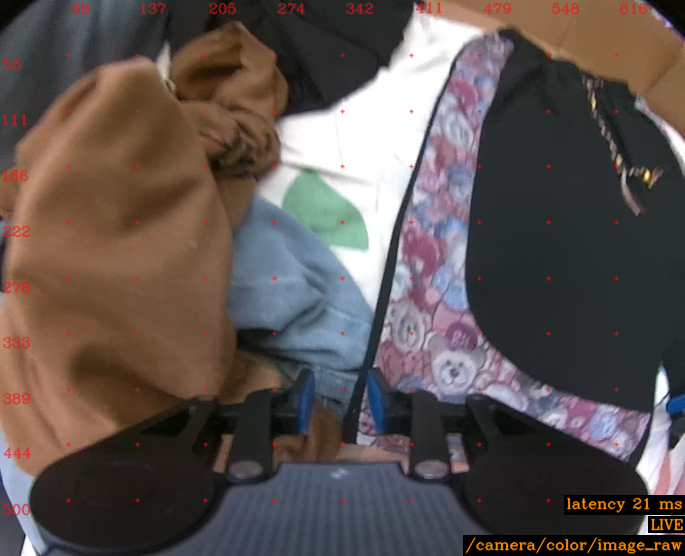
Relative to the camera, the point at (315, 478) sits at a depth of 5.5 cm.
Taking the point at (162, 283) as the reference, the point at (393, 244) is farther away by 12.2 cm.
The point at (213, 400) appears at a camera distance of 8.9 cm.
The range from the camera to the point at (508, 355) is 22.2 cm.
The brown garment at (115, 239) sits 9.5 cm from the camera.
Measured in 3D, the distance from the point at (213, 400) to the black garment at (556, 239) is 28.7 cm.
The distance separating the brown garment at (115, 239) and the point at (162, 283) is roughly 2.7 cm.
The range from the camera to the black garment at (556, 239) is 23.3 cm.
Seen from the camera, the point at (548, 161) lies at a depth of 24.5 cm.
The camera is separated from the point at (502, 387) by 21.9 cm.
